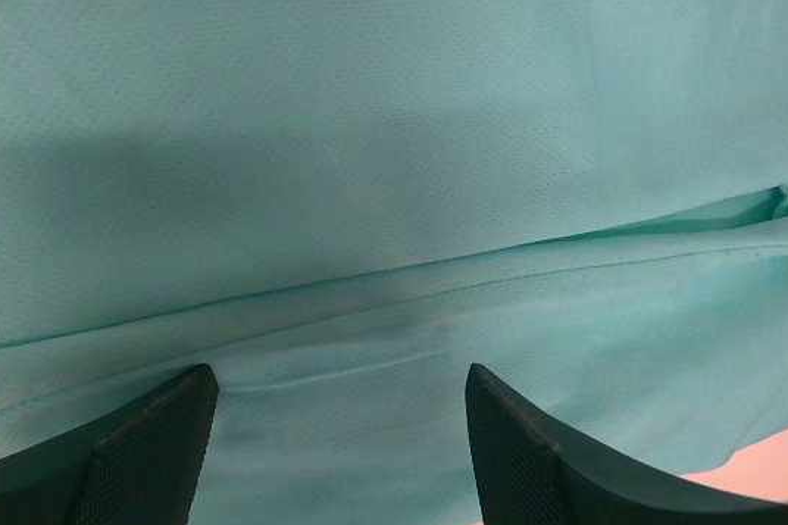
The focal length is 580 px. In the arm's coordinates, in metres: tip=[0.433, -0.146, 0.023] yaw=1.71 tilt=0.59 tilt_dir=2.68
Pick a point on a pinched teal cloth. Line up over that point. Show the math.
Pinched teal cloth: at (337, 178)
Spot straight below the gripper: (326, 359)
Error right in the image ≈ 0.004 m
Error up in the image ≈ 0.049 m
Image right, in the arm's axes = (cos(yaw), sin(yaw)) = (cos(1.71), sin(1.71)) = (-0.139, 0.990)
Image up, in the arm's axes = (-sin(yaw), cos(yaw)) = (-0.990, -0.139)
Move = error right × image right + error up × image up = 0.004 × (-0.139, 0.990) + 0.049 × (-0.990, -0.139) = (-0.049, -0.003) m
Target = tip + move = (0.433, -0.146) + (-0.049, -0.003) = (0.384, -0.149) m
Length of the move = √((-0.049)² + (-0.003)²) = 0.049 m
Lined up to begin with (within 0.02 m)? 0.049 ≥ 0.02, so no
